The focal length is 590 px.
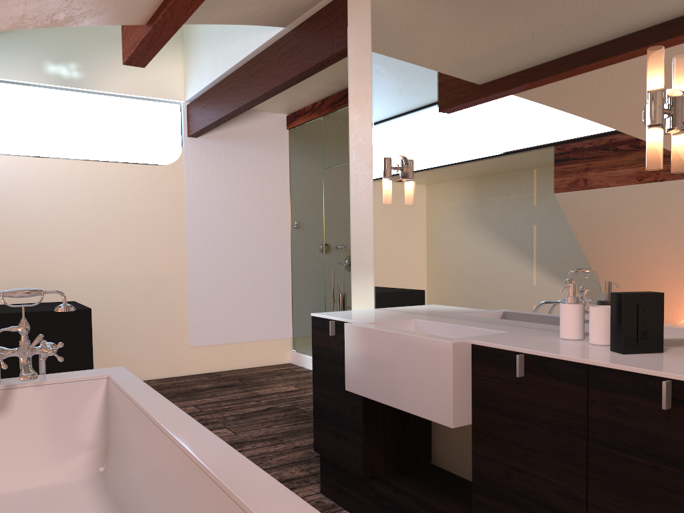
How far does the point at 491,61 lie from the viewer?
2231 mm

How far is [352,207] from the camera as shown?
308 cm

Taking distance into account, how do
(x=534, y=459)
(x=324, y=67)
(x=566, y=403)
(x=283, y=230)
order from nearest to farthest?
(x=566, y=403) < (x=534, y=459) < (x=324, y=67) < (x=283, y=230)

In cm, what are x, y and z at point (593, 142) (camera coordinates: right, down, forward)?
(79, -43, 186)

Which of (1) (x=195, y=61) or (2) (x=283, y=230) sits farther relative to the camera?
(2) (x=283, y=230)

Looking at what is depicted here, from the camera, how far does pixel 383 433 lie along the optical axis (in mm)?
2468

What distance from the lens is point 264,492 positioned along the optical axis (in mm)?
1182

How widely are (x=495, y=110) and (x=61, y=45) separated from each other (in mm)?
4154

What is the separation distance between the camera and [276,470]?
309cm

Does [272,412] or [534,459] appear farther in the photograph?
[272,412]

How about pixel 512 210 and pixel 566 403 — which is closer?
pixel 566 403

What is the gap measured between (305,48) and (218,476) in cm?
287

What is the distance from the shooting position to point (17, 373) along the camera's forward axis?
3.78m

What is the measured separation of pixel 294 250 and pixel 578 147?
420cm

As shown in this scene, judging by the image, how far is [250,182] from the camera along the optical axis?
5.75 metres

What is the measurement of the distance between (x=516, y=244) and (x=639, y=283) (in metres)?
0.48

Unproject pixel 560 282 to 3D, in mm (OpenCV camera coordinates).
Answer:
(733, 7, 1982)

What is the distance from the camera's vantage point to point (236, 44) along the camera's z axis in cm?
437

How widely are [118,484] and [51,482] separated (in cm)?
31

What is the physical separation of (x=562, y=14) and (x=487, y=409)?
1317mm

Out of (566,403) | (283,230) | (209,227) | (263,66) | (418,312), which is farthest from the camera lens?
(283,230)

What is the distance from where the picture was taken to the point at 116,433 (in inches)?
86.7

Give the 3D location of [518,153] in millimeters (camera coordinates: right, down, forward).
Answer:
(633, -455, 2121)
